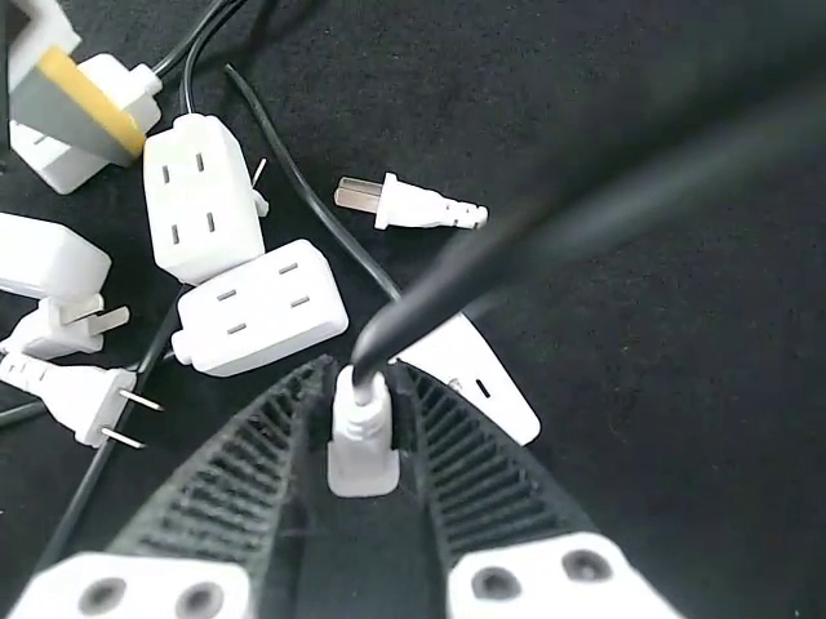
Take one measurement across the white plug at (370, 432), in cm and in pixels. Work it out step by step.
Real span ~ 1.2 cm
Edges: (332, 432), (391, 432)
Span in pixels = 391 - 332 = 59 px
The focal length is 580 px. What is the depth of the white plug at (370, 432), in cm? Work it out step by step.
Depth = focal length * real span / span in pixels = 580 * 1.2 / 59 = 11.8 cm
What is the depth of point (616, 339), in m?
0.194
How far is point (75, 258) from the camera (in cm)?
18.8
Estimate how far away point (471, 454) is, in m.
0.101
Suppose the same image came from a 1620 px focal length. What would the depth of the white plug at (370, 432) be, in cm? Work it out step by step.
Depth = focal length * real span / span in pixels = 1620 * 1.2 / 59 = 32.9 cm
